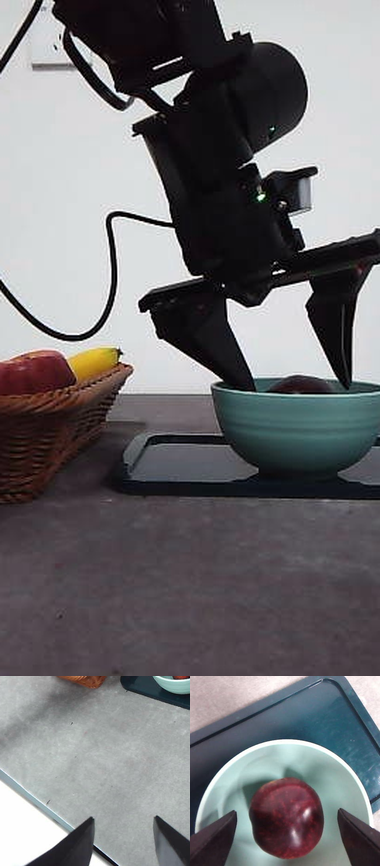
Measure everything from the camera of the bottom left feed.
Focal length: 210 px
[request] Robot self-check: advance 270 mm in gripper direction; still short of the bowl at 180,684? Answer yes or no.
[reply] No.
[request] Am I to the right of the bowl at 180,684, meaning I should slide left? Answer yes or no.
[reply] No.
